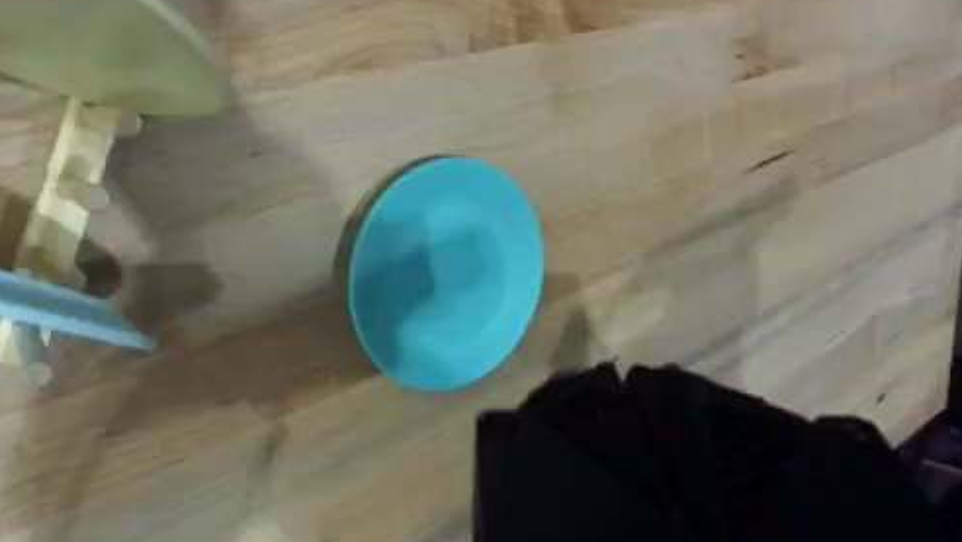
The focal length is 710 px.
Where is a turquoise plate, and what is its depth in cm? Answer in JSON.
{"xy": [446, 267], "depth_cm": 34.7}
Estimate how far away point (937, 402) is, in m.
0.769
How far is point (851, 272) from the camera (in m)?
0.592
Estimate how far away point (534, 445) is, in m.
0.153
